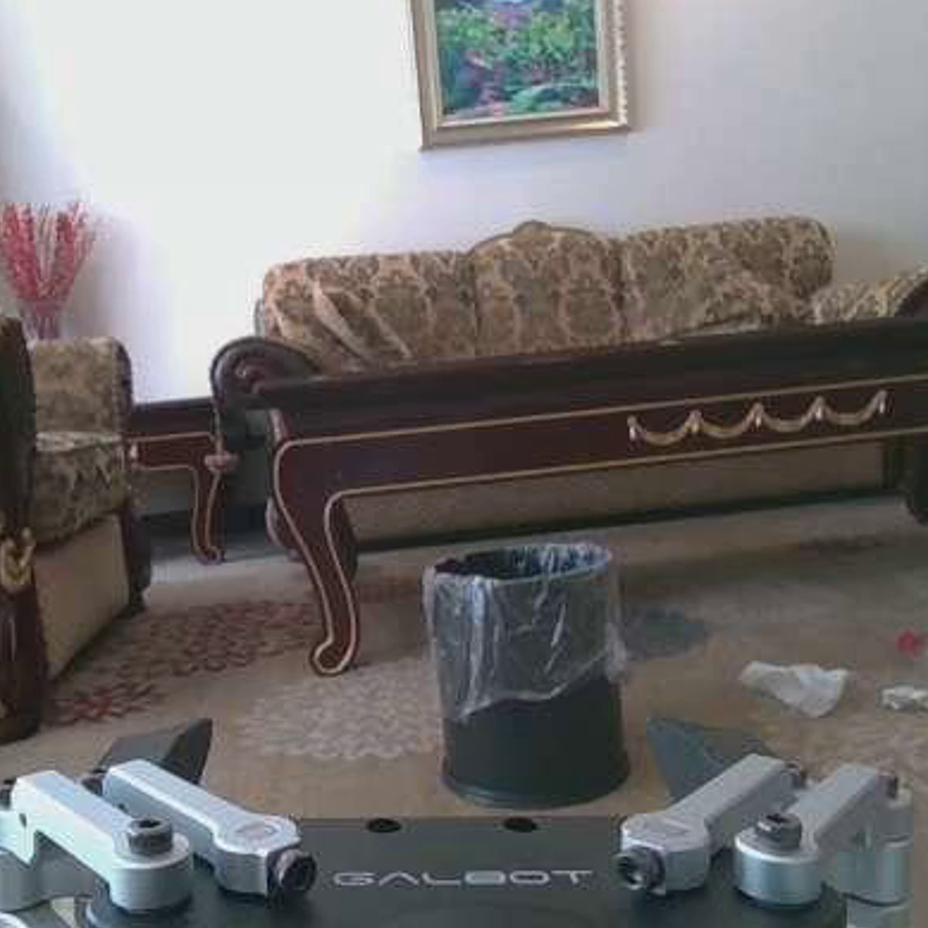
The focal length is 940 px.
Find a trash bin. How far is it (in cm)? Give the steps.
Pixel: (530, 657)
Edges: (439, 686), (624, 667)
Span in the image = √((624 - 439)² + (686 - 667)²) = 186 px
True span ≈ 20.8 cm
Distance = focal length · true span / span in the image = 940 · 20.8 / 186 = 105.1 cm
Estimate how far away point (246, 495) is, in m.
3.465
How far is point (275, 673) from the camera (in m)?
1.667
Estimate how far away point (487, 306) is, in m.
3.320
